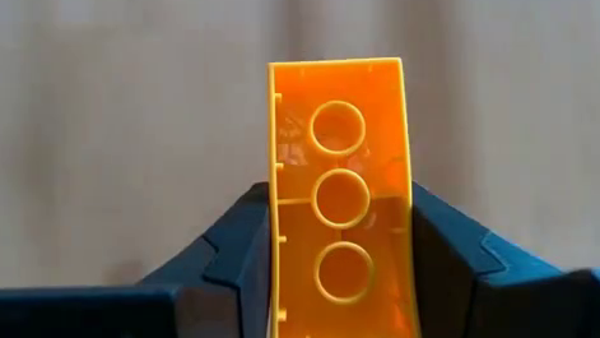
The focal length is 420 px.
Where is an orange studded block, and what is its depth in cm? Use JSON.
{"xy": [343, 295], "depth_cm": 8.5}
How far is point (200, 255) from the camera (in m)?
0.07
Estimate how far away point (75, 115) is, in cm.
16.2
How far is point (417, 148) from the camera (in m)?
0.19
